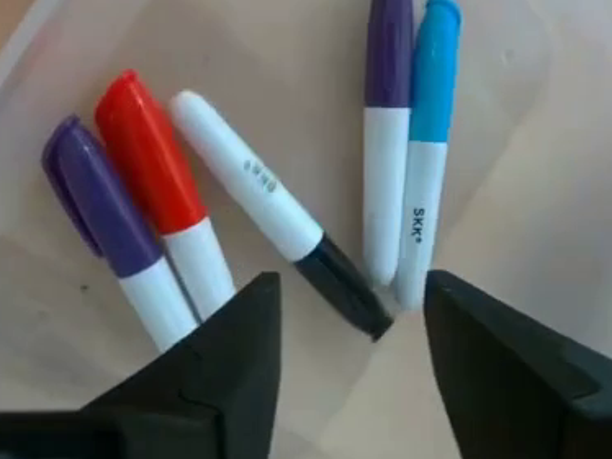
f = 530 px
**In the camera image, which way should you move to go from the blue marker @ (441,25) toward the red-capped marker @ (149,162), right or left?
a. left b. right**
a. left

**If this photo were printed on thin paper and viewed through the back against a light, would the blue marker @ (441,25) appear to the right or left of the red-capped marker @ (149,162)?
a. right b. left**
b. left

